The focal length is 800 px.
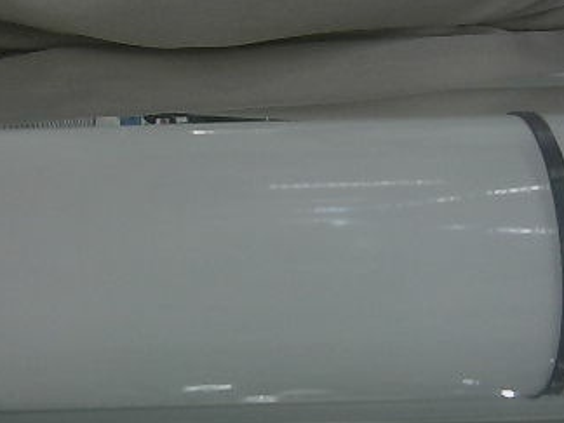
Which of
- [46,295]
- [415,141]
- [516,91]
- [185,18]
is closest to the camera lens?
[46,295]

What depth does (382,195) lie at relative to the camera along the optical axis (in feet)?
0.97

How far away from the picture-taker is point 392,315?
292 millimetres

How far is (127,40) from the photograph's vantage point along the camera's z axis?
0.63m

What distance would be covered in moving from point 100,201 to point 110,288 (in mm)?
32

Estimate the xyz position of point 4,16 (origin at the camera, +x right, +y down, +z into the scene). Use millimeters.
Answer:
(-214, -150, 613)

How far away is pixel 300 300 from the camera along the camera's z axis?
0.29 m

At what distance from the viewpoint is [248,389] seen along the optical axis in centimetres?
31.4

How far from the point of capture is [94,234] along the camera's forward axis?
0.950 ft

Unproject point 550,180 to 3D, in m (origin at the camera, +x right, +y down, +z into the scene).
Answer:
(0.099, -0.012, 0.297)

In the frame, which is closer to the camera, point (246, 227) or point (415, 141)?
point (246, 227)

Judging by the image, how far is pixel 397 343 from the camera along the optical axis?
0.975 ft

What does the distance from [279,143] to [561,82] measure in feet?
1.51

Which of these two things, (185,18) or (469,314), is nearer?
(469,314)

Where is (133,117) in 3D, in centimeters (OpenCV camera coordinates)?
(-12.5, -7.9, 67.0)

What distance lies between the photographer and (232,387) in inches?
12.28

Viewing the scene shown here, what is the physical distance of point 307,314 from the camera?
29.2cm

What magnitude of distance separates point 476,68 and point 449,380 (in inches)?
16.80

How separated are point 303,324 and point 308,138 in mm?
74

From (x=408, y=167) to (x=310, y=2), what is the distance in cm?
37.3

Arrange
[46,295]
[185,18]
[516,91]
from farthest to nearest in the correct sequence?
[516,91], [185,18], [46,295]

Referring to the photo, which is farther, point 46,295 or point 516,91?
point 516,91
